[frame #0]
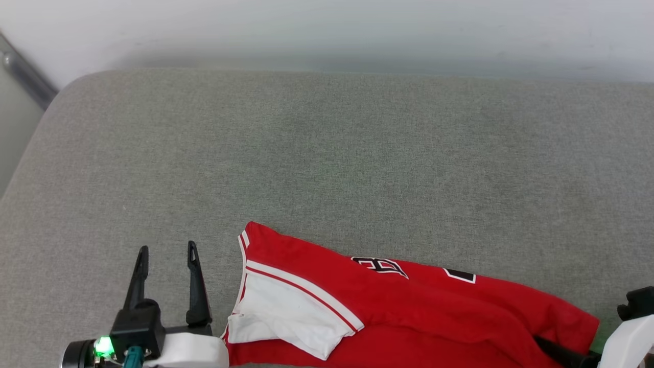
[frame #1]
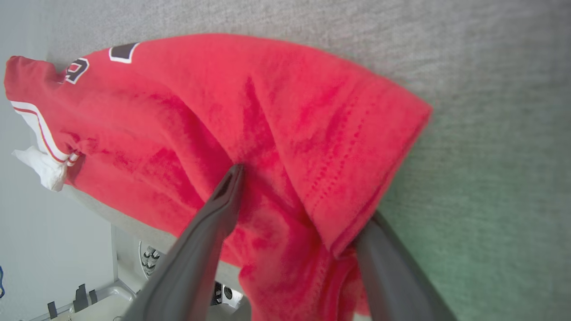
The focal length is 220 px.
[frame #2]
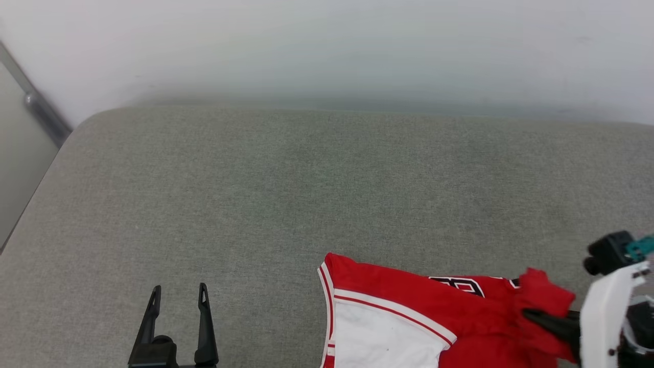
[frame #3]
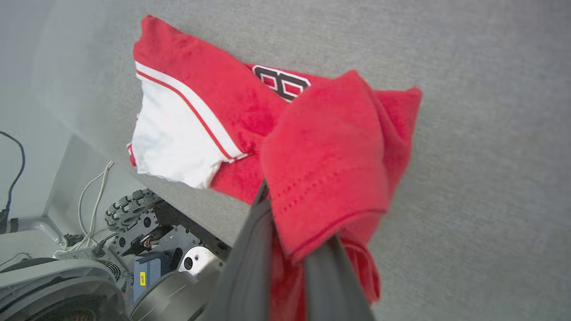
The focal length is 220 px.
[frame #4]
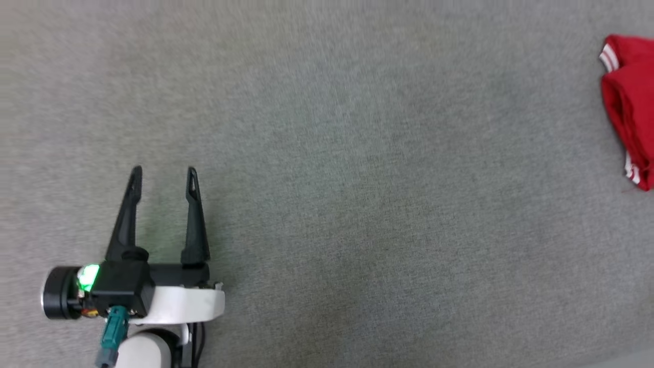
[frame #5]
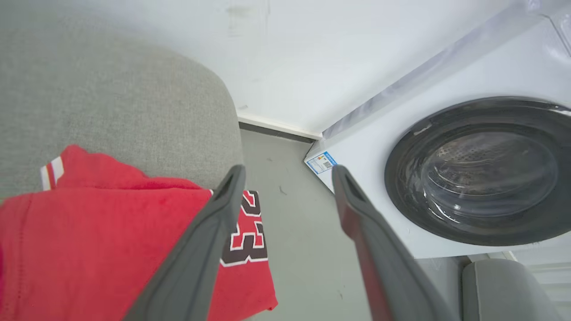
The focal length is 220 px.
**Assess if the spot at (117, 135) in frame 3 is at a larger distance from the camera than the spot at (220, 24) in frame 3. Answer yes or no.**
yes

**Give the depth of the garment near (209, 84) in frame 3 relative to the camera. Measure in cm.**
It's about 21.7 cm away.

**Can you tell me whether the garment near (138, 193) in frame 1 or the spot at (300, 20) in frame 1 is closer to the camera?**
It's the spot at (300, 20) in frame 1.

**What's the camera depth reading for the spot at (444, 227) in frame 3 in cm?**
Roughly 15.4 cm.

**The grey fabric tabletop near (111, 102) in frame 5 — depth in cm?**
I'd estimate 20.9 cm.

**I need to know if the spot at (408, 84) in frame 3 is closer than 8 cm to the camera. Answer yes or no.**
no

